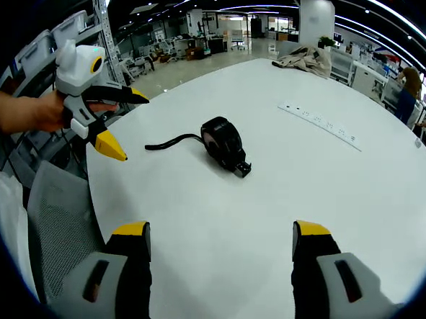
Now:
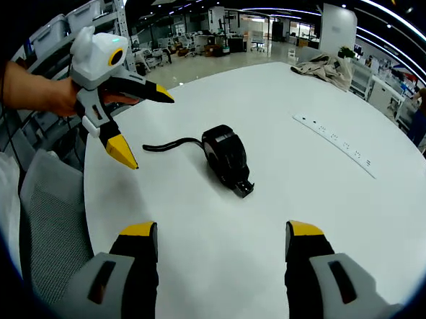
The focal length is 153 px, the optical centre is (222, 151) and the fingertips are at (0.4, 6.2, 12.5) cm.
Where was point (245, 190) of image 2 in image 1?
[244, 170]
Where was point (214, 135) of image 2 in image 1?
[212, 126]
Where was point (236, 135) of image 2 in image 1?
[231, 123]
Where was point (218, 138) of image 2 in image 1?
[216, 127]
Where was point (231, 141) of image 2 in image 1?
[227, 129]
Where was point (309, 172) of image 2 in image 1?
[298, 151]
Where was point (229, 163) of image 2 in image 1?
[228, 147]
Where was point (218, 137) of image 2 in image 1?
[216, 126]
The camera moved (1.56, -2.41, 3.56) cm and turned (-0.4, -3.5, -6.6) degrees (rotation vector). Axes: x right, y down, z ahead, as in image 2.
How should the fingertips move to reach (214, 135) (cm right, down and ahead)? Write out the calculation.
Same point in image 1: (212, 126)
Lens distortion: too large to triangulate
Estimated depth ~ 22.7 cm
Right of the camera = (x - centre x) * depth / focal length = (214 - 222) * 22.7 / 153 = -1.2 cm
Down from the camera = (y - centre y) * depth / focal length = (135 - 151) * 22.7 / 153 = -2.4 cm
From the fingertips = (right, down, depth) - fingertips = (-1.2, -2.4, 22.7) - (0.4, 6.2, 12.5) = (-1.6, -8.6, 10.2) cm
Would the fingertips close on that exact spot? no
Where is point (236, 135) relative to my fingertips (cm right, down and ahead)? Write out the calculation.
Same point in image 1: (231, 123)
Lens distortion: small
With the camera's turn undone = (231, 123) rotated by (0.4, 3.5, 6.6) degrees = (244, 123)
Disparity in y = 123 - 135 = -12 px
Pixels from centre = 123 - 151 = -28 px
Depth = (focal length * move down - pixels from centre * move ahead) / disparity = (153 * (-2.41) - (-28) * 3.56) / (-12) = (-368.73 - (-99.68)) / (-12) = -269.05 / (-12) = 22.4 cm
Right of the camera = (x - centre x) * depth / focal length = (236 - 222) * 22.4 / 153 = 2.0 cm
Down from the camera = (y - centre y) * depth / focal length = (135 - 151) * 22.4 / 153 = -2.3 cm
From the fingertips = (right, down, depth) - fingertips = (2.0, -2.3, 22.4) - (0.4, 6.2, 12.5) = (1.6, -8.5, 9.9) cm
Would the fingertips close on that exact spot? no
